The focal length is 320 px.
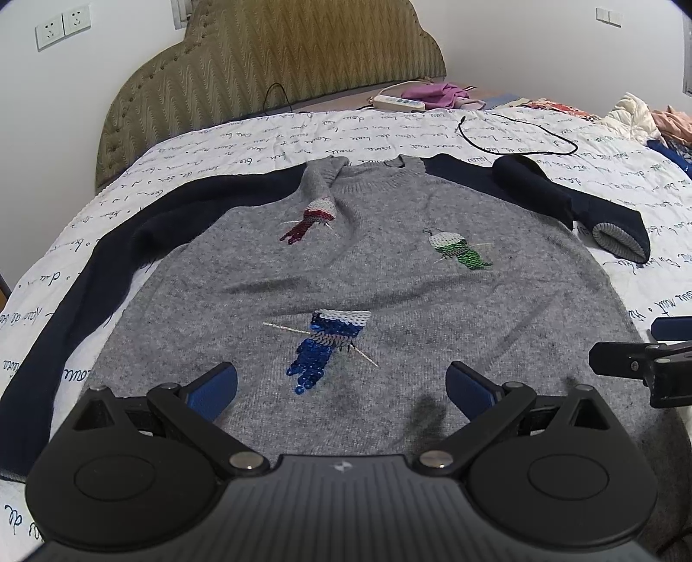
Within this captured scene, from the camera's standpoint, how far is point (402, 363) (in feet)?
0.59

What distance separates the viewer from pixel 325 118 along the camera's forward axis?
657 mm

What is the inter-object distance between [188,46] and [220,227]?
86.7 centimetres

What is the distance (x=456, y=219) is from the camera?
0.31 meters

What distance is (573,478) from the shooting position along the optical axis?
4.3 cm

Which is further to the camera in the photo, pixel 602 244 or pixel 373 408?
pixel 602 244

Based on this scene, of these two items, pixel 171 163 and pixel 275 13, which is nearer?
pixel 171 163

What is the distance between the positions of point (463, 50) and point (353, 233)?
88.67 inches

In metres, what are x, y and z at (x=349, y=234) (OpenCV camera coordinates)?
(0.007, -0.047, 0.290)

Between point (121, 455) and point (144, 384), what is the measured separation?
15.2cm

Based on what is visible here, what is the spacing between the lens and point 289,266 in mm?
257

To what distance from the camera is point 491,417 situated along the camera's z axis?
74mm

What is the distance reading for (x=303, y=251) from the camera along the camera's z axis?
26.8 cm

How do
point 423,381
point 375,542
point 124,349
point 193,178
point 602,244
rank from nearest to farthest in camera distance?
point 375,542 < point 423,381 < point 124,349 < point 602,244 < point 193,178

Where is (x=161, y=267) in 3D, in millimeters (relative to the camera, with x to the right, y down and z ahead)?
(-167, -18, 269)

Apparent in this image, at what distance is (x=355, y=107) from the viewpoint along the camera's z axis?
3.280ft

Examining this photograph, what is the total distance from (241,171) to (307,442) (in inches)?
16.77

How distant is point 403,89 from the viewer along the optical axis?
4.338 feet

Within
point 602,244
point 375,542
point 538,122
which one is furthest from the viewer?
point 538,122

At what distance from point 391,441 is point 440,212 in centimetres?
25.0

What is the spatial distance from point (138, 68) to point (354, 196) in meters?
0.88

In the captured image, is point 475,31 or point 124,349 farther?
point 475,31

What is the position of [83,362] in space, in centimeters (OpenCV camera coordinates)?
(-21.0, 6.2, 19.6)
